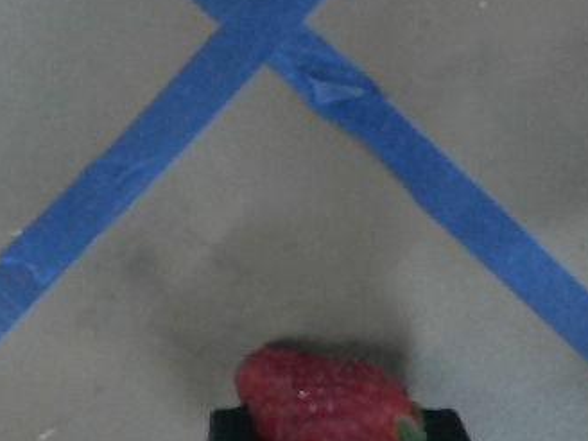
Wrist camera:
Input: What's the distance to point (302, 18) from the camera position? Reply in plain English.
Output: In camera coordinates, point (302, 18) has a depth of 5.6 in.
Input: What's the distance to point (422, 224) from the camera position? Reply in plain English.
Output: In camera coordinates, point (422, 224) has a depth of 6.2 in.
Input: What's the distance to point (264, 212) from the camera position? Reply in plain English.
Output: In camera coordinates, point (264, 212) has a depth of 6.0 in.
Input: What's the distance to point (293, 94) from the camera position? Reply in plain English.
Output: In camera coordinates, point (293, 94) has a depth of 5.8 in.
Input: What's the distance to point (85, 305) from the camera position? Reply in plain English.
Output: In camera coordinates, point (85, 305) has a depth of 6.1 in.
